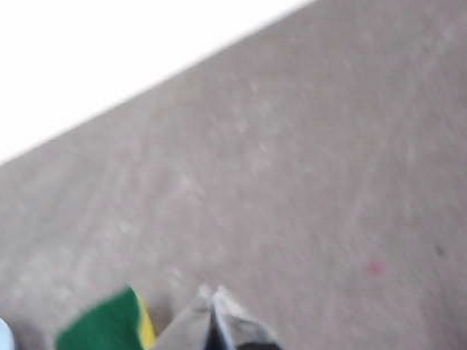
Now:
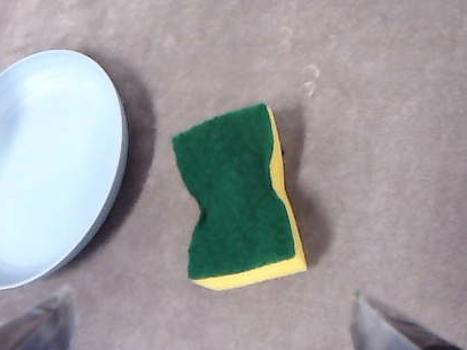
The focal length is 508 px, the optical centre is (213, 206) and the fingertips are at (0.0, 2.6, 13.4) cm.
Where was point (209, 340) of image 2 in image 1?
out of view
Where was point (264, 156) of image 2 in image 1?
[129, 320]
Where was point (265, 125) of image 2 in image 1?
[130, 297]
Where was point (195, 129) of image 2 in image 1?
[74, 323]
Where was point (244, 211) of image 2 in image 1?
out of view
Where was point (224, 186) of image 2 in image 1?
out of view
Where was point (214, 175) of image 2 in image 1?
out of view
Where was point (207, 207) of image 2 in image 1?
out of view
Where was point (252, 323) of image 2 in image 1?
out of view
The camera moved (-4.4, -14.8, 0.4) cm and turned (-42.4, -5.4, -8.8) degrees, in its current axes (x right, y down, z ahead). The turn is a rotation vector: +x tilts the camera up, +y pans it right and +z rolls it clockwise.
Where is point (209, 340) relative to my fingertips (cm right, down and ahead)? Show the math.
In image 1: out of view, so can't triangulate
Depth by eye ≈ 31.7 cm
Right of the camera = (x - centre x) * depth / focal length = (209 - 213) * 31.7 / 508 = -0.2 cm
Down from the camera = (y - centre y) * depth / focal length = (340 - 206) * 31.7 / 508 = 8.4 cm
Offset = (right, down, depth) - fingertips = (-0.2, 8.4, 31.7) - (0.0, 2.6, 13.4) = (-0.2, 5.8, 18.3) cm
Is that point where the fingertips would close? no
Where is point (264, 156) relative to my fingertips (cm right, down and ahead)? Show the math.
In image 1: (129, 320)
Lens distortion: small
With the camera's turn undone = (129, 320) rotated by (42.4, 5.4, 8.8) degrees = (186, -95)
Disparity in y = -95 - 156 = -251 px
Pixels from centre = -95 - 206 = -301 px
Depth = (focal length * move down - pixels from centre * move ahead) / disparity = (508 * (-14.8) - (-301) * 0.4) / (-251) = (-7518.4 - (-120.4)) / (-251) = -7398 / (-251) = 29.5 cm
Right of the camera = (x - centre x) * depth / focal length = (264 - 213) * 29.5 / 508 = 3.0 cm
Down from the camera = (y - centre y) * depth / focal length = (156 - 206) * 29.5 / 508 = -2.9 cm
Offset = (right, down, depth) - fingertips = (3.0, -2.9, 29.5) - (0.0, 2.6, 13.4) = (3.0, -5.5, 16.1) cm
Is that point where the fingertips would close? no
